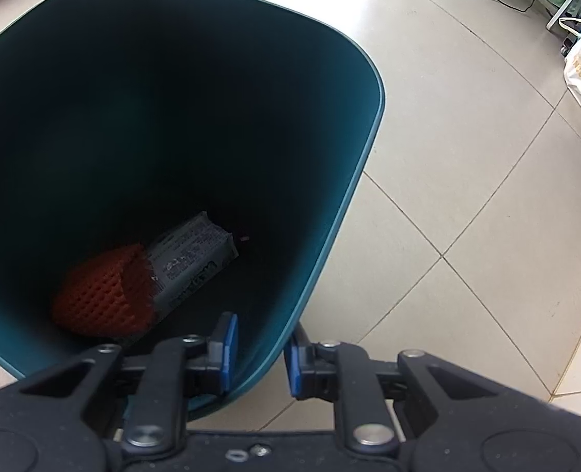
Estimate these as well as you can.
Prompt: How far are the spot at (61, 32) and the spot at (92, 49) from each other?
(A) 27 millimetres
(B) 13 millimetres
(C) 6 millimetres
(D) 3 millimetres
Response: (A)

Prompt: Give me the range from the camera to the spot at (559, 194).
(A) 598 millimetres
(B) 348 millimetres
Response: (A)

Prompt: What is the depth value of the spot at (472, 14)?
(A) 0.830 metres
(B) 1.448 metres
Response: (A)

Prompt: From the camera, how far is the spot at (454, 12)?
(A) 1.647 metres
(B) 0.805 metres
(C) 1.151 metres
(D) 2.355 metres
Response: (B)

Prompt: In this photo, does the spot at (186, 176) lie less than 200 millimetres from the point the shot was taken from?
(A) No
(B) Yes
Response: (A)

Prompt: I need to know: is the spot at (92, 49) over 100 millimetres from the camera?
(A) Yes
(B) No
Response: (A)

